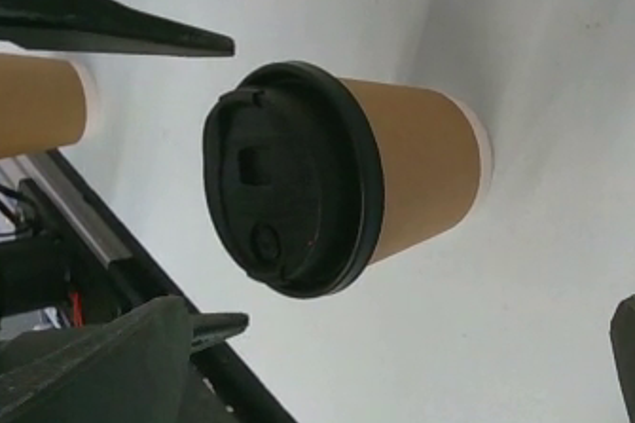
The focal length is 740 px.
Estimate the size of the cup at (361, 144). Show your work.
Physical size ~ 11.1 cm
Opposite edges: (214, 227), (449, 96)
Size in the image = sqrt((449 - 214)**2 + (227 - 96)**2) = 269 px
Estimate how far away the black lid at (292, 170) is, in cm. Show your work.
Physical size ~ 8.5 cm
Opposite edges: (287, 63), (299, 296)
Size in the image = sqrt((299 - 287)**2 + (296 - 63)**2) = 233 px
Distance = focal length * physical size / size in the image = 740 * 8.5 / 233 = 27.0 cm
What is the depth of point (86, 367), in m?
0.105
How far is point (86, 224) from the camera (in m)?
0.604
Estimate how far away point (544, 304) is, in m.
0.319
